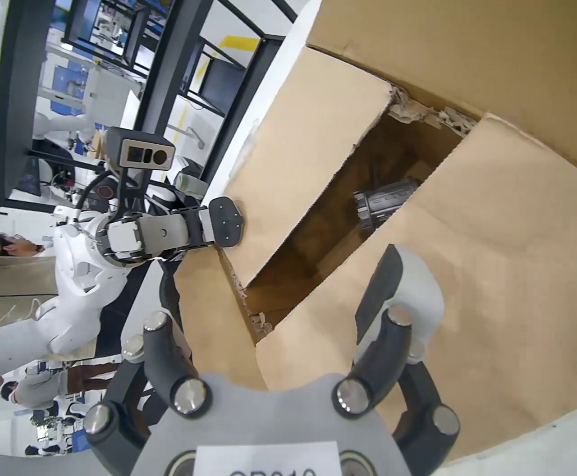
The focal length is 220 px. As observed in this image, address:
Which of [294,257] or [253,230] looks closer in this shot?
[253,230]

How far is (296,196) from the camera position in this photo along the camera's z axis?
0.665 ft

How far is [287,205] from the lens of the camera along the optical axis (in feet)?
0.691

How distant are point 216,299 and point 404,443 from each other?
229 mm

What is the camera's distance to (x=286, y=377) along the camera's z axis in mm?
186

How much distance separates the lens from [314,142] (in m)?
0.190

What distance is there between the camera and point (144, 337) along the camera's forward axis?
0.071 meters

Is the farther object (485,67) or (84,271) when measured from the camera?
(84,271)

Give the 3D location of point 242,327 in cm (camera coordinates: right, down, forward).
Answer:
(-4.4, 9.6, 22.7)

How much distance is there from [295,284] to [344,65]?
0.253m

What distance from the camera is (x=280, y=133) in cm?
21.9

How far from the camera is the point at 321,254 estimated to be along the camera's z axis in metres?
0.354

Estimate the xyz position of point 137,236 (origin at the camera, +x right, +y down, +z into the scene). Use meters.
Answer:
(-0.142, 0.002, 0.207)

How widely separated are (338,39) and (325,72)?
2.6cm

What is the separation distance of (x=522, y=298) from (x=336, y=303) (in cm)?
10.2

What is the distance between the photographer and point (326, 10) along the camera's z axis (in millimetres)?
179

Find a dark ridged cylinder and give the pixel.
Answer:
(383, 202)

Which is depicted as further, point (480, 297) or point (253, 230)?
point (253, 230)
